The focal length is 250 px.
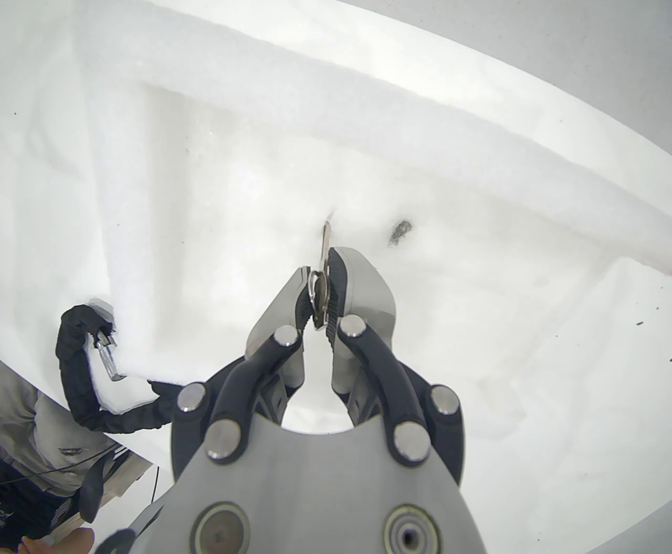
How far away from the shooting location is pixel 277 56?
0.521ft

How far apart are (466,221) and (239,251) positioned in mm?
172

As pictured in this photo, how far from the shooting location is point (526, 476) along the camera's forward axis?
0.235 metres

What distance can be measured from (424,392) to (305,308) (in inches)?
2.14

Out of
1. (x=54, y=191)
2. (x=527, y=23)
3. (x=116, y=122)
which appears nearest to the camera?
(x=527, y=23)

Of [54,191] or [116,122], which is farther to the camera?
[54,191]

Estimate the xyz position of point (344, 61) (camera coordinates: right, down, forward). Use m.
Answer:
(0.011, -0.131, 0.152)

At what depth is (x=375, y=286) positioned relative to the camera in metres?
0.089

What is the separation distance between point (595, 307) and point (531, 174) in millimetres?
116

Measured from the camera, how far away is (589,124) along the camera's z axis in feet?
0.430

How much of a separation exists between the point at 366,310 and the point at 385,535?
0.055 metres

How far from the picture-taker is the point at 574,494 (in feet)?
0.756

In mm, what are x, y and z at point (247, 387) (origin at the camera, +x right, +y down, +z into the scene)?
(-22, 33, 68)

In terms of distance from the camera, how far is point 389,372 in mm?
68

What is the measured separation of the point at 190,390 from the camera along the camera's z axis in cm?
7.4

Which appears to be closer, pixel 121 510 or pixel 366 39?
pixel 366 39

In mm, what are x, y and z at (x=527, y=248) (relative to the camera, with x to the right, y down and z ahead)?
(129, -13, 154)

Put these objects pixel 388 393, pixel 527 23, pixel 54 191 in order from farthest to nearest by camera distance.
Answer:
1. pixel 54 191
2. pixel 527 23
3. pixel 388 393

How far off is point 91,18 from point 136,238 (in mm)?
178

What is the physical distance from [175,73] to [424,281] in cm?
23.5

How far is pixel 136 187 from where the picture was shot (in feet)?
0.691

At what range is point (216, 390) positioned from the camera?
3.00 inches

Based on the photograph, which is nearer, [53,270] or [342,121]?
[342,121]
